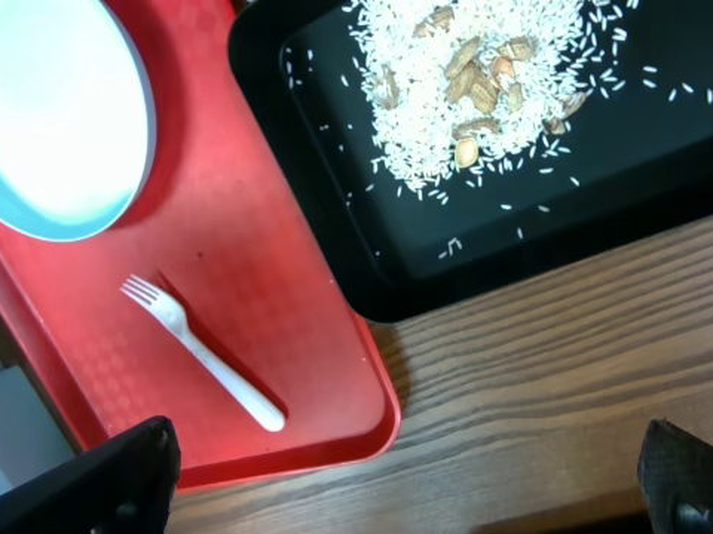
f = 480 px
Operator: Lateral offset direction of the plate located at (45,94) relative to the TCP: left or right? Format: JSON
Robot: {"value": "left"}
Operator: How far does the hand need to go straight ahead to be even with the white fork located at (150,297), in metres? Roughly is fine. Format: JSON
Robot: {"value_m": 0.24}
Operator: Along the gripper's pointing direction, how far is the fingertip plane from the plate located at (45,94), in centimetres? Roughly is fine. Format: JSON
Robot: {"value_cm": 27}
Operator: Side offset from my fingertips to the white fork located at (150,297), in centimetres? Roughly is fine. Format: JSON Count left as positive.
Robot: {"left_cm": 19}
